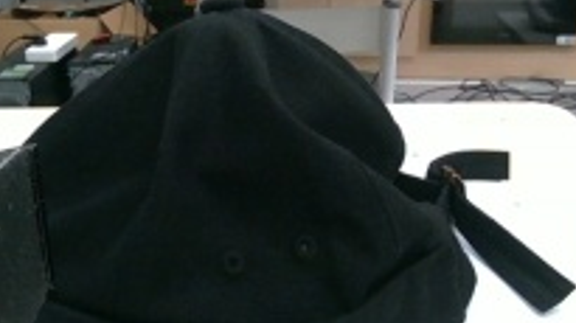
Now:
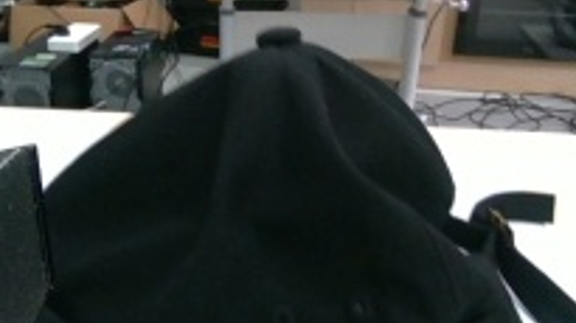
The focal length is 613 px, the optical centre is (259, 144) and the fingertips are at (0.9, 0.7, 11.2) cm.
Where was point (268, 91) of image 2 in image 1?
[209, 51]
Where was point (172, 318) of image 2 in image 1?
[127, 267]
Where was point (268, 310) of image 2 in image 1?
[218, 254]
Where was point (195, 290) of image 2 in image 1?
[147, 240]
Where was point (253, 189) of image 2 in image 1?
[198, 142]
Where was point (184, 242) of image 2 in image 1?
[136, 198]
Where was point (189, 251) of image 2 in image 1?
[141, 205]
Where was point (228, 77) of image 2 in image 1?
[174, 43]
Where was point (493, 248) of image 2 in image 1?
[445, 201]
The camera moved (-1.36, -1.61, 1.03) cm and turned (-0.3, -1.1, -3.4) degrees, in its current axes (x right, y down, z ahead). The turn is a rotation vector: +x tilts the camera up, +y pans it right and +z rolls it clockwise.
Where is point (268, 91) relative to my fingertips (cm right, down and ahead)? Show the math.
Same point in image 1: (209, 51)
Lens distortion: small
With the camera's turn undone = (209, 51) rotated by (0.3, 1.1, 3.4) degrees = (226, 45)
Disparity in y = 45 - 91 = -46 px
Pixels from centre = 45 - 144 = -99 px
Depth = (focal length * move down - pixels from centre * move ahead) / disparity = (613 * (-1.61) - (-99) * 1.03) / (-46) = (-986.93 - (-101.97)) / (-46) = -884.96 / (-46) = 19.2 cm
Right of the camera = (x - centre x) * depth / focal length = (268 - 259) * 19.2 / 613 = 0.3 cm
Down from the camera = (y - centre y) * depth / focal length = (91 - 144) * 19.2 / 613 = -1.7 cm
From the fingertips = (right, down, depth) - fingertips = (0.3, -1.7, 19.2) - (0.9, 0.7, 11.2) = (-0.6, -2.4, 8.0) cm
Would the fingertips close on that exact spot? no
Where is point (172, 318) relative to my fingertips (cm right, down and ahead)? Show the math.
Same point in image 1: (127, 267)
Lens distortion: small
With the camera's turn undone = (127, 267) rotated by (0.3, 1.1, 3.4) degrees = (132, 256)
Disparity in y = 256 - 318 = -62 px
Pixels from centre = 256 - 144 = 112 px
Depth = (focal length * move down - pixels from centre * move ahead) / disparity = (613 * (-1.61) - 112 * 1.03) / (-62) = (-986.93 - 115.36) / (-62) = -1102.29 / (-62) = 17.8 cm
Right of the camera = (x - centre x) * depth / focal length = (172 - 259) * 17.8 / 613 = -2.5 cm
Down from the camera = (y - centre y) * depth / focal length = (318 - 144) * 17.8 / 613 = 5.1 cm
From the fingertips = (right, down, depth) - fingertips = (-2.5, 5.1, 17.8) - (0.9, 0.7, 11.2) = (-3.4, 4.4, 6.6) cm
Would the fingertips close on that exact spot? no
